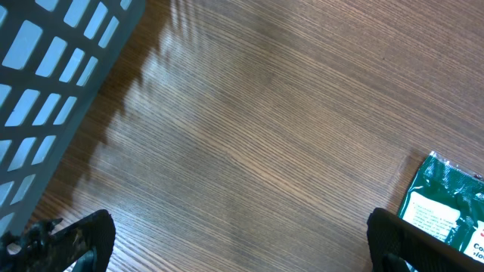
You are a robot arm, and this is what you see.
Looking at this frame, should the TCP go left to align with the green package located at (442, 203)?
No
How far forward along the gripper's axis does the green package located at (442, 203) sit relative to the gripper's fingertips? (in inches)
Close to 4.9 inches.
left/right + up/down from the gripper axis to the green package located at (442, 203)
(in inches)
You'd move 8.2 inches to the right and 4.0 inches down.
